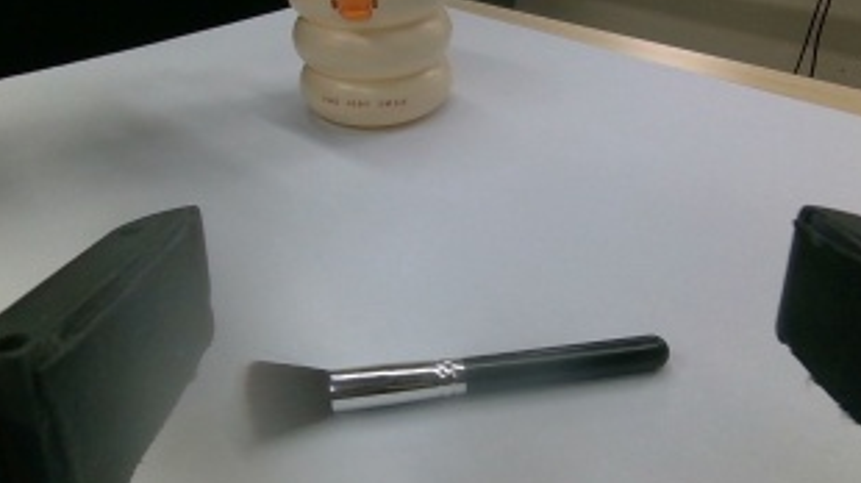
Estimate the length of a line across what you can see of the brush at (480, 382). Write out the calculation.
Real span ≈ 14.1 cm
Edges: (252, 397), (654, 371)
Span in pixels = √((654 − 252)² + (397 − 371)²) = 403 px
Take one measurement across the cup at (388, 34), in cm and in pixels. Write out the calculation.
Real span ≈ 9.5 cm
Edges: (293, 34), (448, 34)
Span in pixels = 448 − 293 = 155 px
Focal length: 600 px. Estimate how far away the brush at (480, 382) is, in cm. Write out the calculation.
Depth = focal length × real span ÷ span in pixels = 600 × 14.1 ÷ 403 = 21.0 cm
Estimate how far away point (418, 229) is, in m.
0.29
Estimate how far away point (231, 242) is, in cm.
28.5
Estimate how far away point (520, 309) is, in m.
0.24
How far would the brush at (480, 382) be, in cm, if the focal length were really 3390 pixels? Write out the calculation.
Depth = focal length × real span ÷ span in pixels = 3390 × 14.1 ÷ 403 = 118.6 cm
